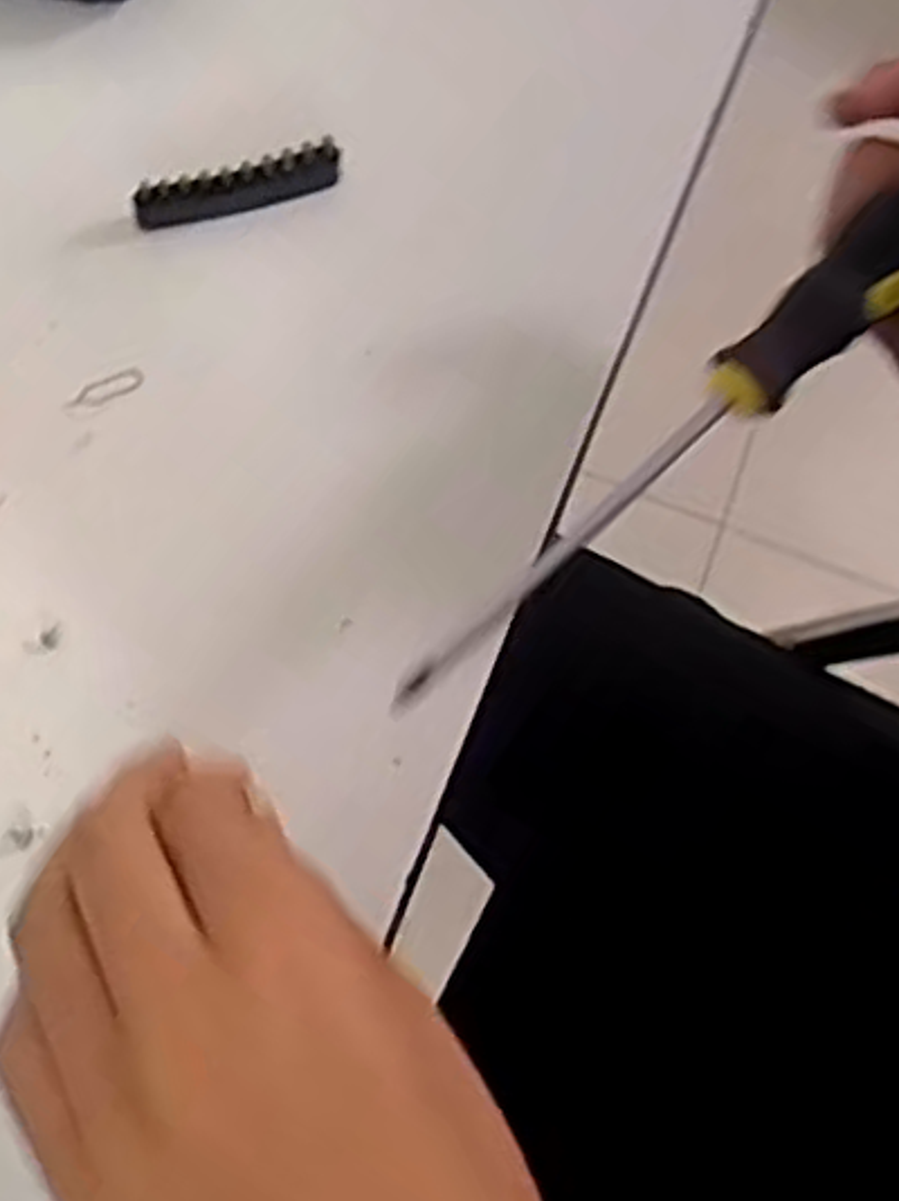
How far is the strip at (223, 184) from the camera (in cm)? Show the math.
Edge pixels: (132, 215), (341, 160)
Real size ≈ 7.8 cm
Size in the image = √((341 - 132)² + (215 - 160)²) = 216 px
Focal length ≈ 1290 px
Distance from the camera = focal length · real size / size in the image = 1290 · 7.8 / 216 = 46.6 cm
